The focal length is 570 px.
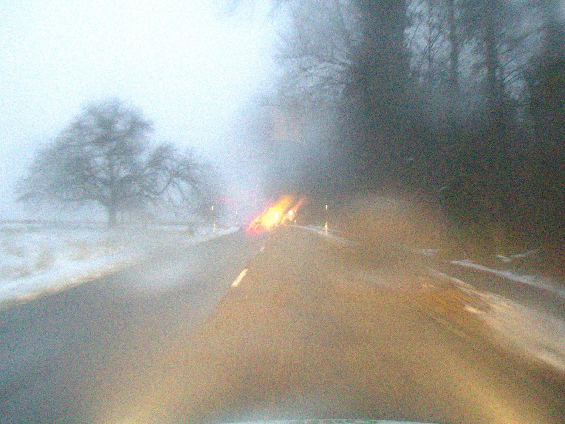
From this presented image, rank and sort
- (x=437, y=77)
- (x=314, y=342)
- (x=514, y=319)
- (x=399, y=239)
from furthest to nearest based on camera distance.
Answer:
(x=399, y=239)
(x=437, y=77)
(x=514, y=319)
(x=314, y=342)

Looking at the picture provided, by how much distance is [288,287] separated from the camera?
1242cm

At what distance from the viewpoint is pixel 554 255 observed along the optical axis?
1414 cm

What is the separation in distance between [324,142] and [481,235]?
32.1 ft

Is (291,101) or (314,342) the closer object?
(314,342)

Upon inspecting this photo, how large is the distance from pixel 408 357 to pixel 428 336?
122cm

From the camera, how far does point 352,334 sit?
7.58 m

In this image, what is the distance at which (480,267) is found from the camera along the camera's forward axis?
1714cm

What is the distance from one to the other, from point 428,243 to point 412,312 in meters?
22.9

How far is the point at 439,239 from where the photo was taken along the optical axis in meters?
26.2

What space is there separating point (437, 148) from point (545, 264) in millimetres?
11466

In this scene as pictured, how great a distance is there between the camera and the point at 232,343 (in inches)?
275

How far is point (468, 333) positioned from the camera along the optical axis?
7.67 metres

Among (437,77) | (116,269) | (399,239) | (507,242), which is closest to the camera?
(116,269)

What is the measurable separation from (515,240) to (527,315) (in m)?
10.6

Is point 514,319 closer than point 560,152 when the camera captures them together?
Yes

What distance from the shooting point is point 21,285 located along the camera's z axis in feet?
42.0

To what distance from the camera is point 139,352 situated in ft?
21.5

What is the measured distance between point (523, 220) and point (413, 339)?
49.9ft

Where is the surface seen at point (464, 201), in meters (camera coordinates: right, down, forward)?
(6.94, -0.36, 21.48)

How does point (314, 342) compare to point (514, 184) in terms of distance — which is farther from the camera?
point (514, 184)

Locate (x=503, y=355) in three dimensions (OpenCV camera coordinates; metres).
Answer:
(2.53, 1.57, 6.44)

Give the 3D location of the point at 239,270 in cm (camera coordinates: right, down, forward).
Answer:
(-117, 151, 1551)
